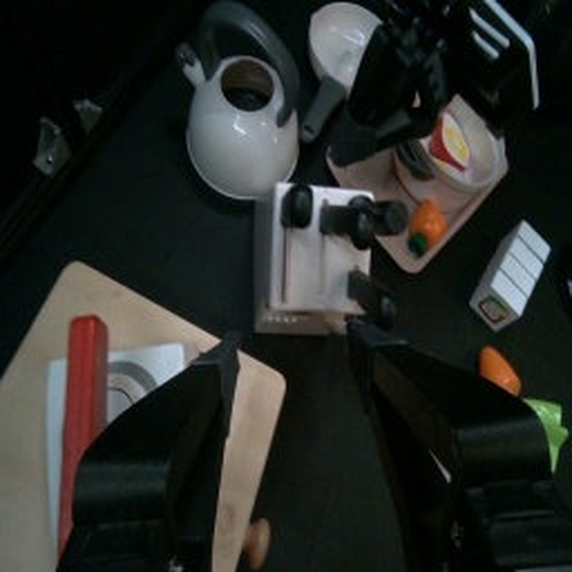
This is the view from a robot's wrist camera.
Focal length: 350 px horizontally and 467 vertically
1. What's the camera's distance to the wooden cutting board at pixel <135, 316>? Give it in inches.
8.5 inches or so.
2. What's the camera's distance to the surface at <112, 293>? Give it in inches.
8.6 inches or so.
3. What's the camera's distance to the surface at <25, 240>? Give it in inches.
12.4 inches or so.
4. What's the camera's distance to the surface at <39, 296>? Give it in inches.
11.9 inches or so.
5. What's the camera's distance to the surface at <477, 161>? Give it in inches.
14.9 inches or so.
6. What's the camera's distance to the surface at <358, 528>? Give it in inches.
11.1 inches or so.
